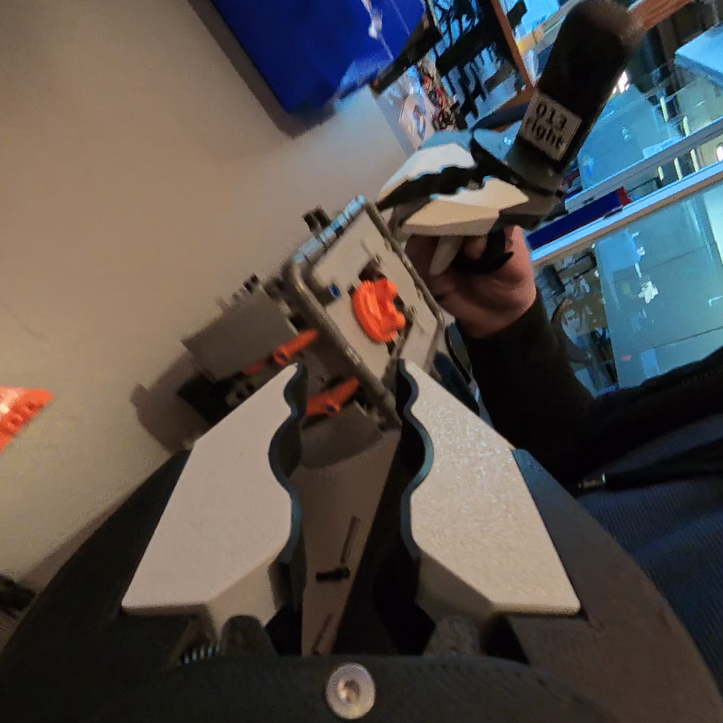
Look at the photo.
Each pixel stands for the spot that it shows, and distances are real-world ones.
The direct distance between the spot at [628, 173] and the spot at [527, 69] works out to 2.88 meters.
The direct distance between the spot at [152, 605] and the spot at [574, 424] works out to 0.42 meters.
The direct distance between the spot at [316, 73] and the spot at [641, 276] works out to 4.09 meters.
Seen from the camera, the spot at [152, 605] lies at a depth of 0.06 meters.
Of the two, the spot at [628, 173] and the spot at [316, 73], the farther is the spot at [628, 173].
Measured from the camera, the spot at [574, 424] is 0.40 meters away.
